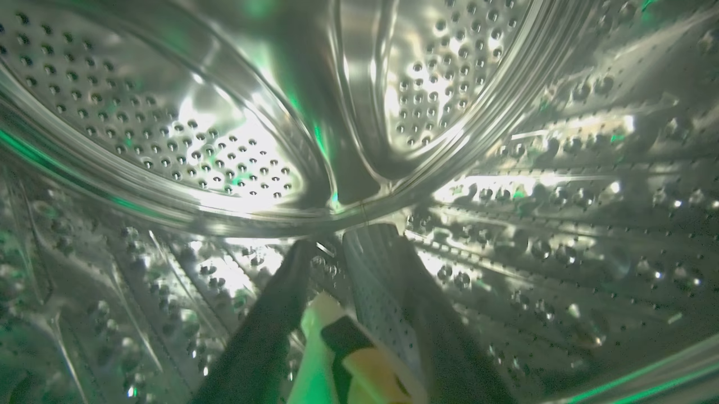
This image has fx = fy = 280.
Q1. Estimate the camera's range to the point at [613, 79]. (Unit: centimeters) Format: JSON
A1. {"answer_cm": 19.3}

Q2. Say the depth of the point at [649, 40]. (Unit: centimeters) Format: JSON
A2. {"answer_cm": 16.9}

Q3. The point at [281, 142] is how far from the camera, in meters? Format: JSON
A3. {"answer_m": 0.282}

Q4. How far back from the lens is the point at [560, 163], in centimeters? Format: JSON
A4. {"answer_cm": 21.9}

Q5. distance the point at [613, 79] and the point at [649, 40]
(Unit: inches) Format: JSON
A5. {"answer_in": 1.2}

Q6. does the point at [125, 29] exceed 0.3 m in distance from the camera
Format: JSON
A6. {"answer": false}

